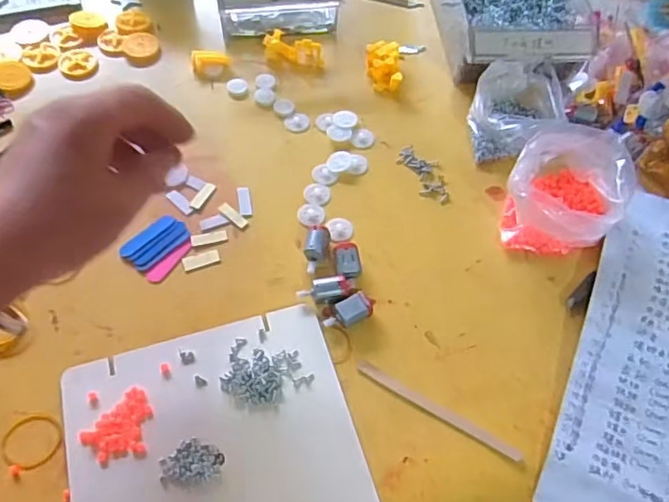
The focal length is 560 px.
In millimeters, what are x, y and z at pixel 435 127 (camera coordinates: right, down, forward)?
(95, -115, 522)

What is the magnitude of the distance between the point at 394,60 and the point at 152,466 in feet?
1.359

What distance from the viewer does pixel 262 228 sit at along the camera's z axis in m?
0.453

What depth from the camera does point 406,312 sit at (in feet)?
1.377

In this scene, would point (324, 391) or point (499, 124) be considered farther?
point (499, 124)

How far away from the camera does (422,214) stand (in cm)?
47.1

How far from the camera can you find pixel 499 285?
1.429 feet

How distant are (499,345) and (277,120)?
279 mm

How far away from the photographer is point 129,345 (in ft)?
1.305

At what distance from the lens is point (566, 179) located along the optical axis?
1.583 feet

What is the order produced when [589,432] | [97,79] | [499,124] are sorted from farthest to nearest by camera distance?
[97,79] → [499,124] → [589,432]

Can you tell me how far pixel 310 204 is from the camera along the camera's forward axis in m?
0.465

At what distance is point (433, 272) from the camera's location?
0.440m

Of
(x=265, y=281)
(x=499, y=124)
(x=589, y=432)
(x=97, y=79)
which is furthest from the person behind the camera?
(x=97, y=79)

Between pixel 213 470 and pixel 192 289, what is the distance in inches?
5.29

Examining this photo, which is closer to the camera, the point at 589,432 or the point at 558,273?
the point at 589,432

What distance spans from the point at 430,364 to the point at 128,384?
209 mm

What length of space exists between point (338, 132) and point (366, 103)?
0.052m

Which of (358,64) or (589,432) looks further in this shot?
(358,64)

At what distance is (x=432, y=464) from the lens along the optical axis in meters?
0.362

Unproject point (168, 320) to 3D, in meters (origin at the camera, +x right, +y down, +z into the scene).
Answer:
(-0.121, 0.051, 0.408)

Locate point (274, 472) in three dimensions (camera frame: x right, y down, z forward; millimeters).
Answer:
(-38, 141, 356)

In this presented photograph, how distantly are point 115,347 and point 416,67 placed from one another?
1.270ft
